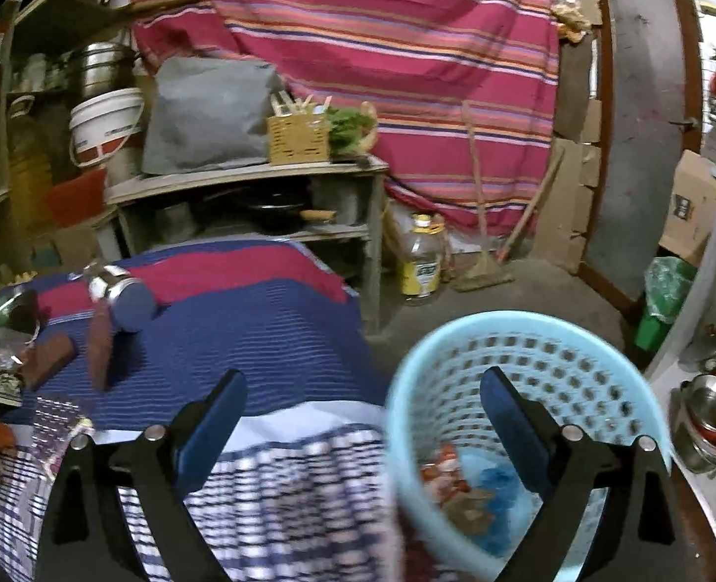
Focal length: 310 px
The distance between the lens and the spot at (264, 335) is 26.3 cm.
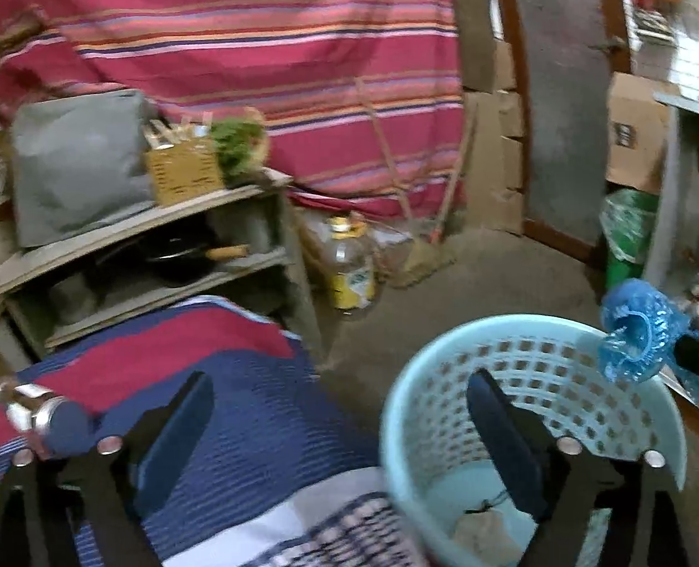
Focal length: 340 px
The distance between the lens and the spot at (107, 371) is 29.7 cm.
